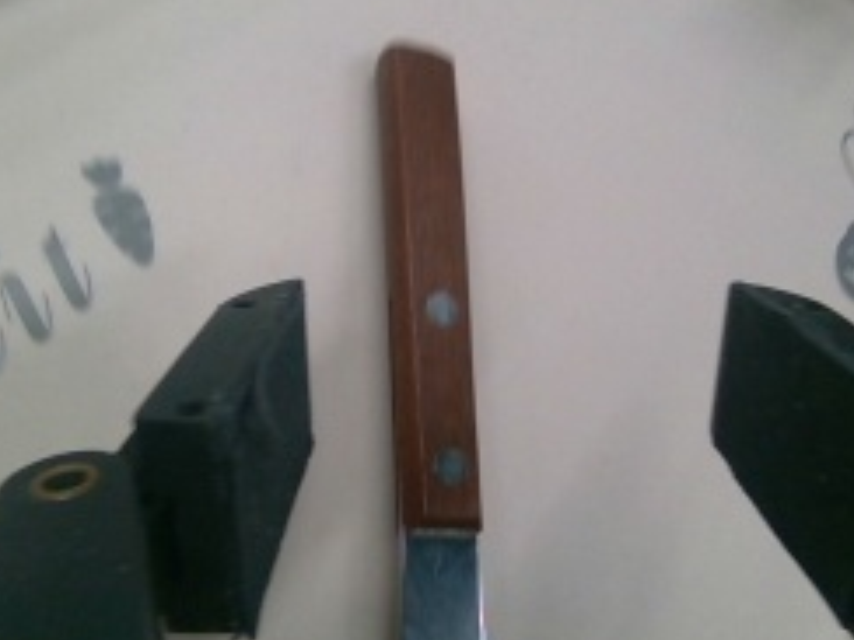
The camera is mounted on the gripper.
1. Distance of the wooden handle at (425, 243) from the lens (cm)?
14.1
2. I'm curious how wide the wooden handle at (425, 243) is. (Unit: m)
0.014
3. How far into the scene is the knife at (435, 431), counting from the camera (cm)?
12.8
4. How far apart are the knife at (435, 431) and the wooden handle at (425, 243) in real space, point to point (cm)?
3.6
